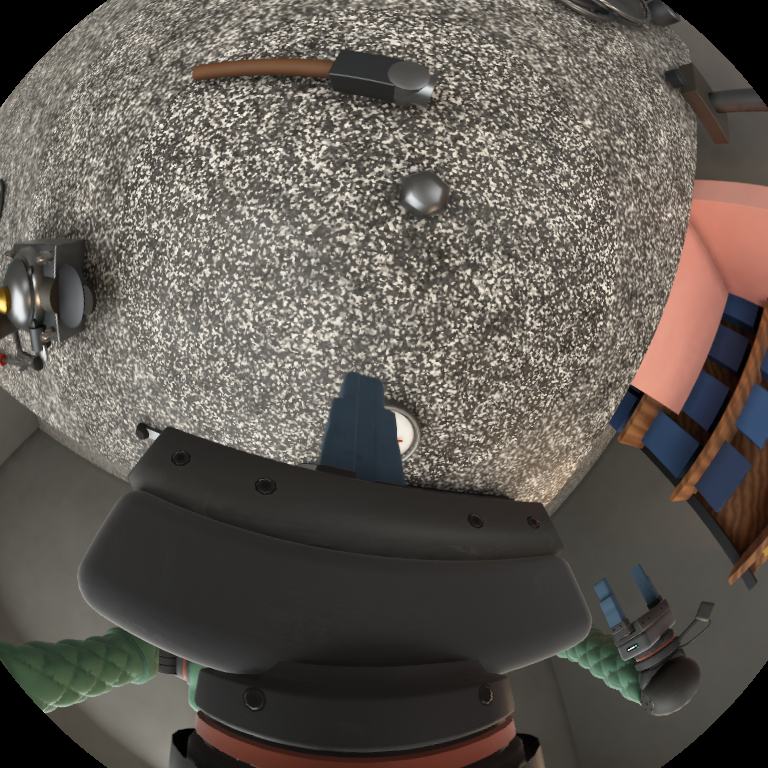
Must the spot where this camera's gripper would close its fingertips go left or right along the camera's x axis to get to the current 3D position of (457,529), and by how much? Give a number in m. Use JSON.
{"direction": "right", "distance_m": 0.030}

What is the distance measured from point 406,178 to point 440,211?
0.043m

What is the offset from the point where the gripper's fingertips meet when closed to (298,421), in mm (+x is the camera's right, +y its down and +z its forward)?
(-88, 41, 173)

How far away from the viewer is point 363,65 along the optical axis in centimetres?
13.0

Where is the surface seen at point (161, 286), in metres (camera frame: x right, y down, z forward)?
(-0.248, -0.109, 0.237)

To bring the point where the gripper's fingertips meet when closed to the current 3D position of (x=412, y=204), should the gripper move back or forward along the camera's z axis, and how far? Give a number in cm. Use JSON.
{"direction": "forward", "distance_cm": 6.0}

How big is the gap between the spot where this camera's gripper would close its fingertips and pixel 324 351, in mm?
148

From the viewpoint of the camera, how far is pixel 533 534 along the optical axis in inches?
2.47

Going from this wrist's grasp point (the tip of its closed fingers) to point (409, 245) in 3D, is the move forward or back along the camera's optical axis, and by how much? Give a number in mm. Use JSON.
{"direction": "forward", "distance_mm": 92}

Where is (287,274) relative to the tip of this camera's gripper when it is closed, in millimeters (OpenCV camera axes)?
(-80, -108, 97)

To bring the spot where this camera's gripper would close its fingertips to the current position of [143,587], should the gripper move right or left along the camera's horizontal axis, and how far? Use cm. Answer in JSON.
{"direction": "left", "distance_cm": 2.4}

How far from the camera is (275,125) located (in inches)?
6.95

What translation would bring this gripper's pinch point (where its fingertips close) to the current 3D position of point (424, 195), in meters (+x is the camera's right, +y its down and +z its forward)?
(0.048, -0.166, 0.055)

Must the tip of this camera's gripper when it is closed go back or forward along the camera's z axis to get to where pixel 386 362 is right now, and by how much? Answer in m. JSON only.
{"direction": "forward", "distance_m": 0.145}

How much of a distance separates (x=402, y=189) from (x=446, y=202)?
0.041 m

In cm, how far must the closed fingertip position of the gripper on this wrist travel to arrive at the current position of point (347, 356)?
14.5

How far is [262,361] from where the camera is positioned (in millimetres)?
288

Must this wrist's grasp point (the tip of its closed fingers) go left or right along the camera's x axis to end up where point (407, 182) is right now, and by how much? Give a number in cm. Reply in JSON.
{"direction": "right", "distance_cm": 3.3}

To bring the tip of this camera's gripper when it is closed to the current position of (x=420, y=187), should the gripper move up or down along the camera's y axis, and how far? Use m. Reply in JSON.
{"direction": "up", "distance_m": 0.172}

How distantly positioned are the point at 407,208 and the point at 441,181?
1.60 inches
